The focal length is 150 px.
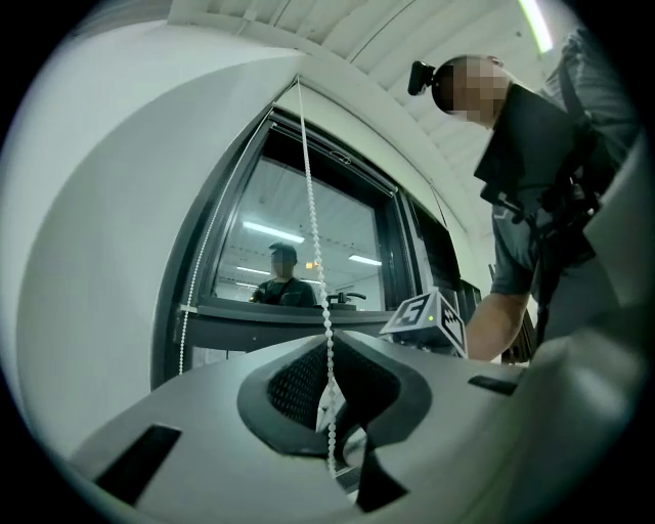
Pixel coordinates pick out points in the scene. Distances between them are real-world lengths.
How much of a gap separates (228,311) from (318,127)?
2.639ft

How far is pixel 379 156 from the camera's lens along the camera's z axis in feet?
2.73

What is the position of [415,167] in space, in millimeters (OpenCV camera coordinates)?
(894, -966, 1318)

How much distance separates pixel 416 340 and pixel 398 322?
33 millimetres

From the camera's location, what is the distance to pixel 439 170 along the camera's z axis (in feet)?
4.49

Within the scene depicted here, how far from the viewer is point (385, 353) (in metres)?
0.07

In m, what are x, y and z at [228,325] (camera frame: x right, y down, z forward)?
(-0.205, 0.134, 0.271)

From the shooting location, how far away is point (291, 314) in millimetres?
358

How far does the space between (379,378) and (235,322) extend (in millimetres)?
319

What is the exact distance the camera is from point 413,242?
0.75 metres

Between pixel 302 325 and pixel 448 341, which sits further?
pixel 302 325

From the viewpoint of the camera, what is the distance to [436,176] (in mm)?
1423

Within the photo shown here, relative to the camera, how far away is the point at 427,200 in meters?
1.12

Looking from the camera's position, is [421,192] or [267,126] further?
[421,192]

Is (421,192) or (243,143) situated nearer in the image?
(243,143)

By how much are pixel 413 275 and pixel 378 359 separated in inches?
30.05

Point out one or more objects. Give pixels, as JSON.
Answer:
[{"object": "chain", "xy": [313, 225]}]

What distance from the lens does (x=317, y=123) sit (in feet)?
1.86
